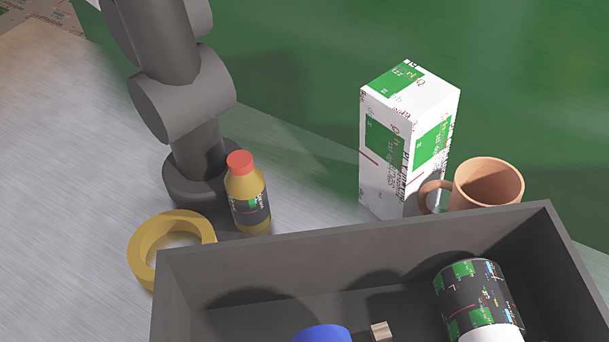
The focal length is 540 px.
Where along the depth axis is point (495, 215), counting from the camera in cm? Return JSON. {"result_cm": 54.9}
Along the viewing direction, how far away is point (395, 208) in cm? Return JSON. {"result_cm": 65.1}
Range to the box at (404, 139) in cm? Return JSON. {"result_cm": 56.3}
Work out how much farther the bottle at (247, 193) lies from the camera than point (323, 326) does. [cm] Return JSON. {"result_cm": 11.2}
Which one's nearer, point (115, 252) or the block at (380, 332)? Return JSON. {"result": "block at (380, 332)"}
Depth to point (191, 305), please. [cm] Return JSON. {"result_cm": 61.3}
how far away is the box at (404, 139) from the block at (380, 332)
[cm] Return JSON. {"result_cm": 20.5}
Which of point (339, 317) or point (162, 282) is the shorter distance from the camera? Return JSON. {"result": "point (162, 282)"}
